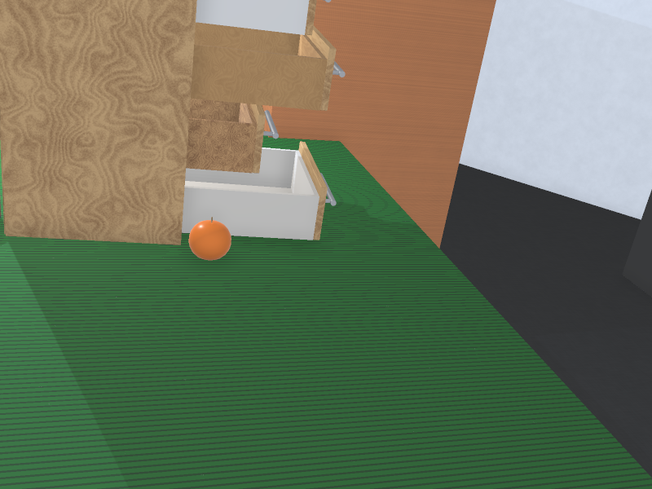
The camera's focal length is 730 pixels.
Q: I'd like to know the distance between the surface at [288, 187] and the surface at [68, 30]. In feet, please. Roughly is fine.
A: 2
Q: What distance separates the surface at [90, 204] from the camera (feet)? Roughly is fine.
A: 4
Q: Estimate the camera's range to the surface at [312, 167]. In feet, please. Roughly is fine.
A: 5
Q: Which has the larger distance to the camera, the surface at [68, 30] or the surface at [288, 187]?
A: surface at [288, 187]
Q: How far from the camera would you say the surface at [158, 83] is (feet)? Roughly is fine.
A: 4
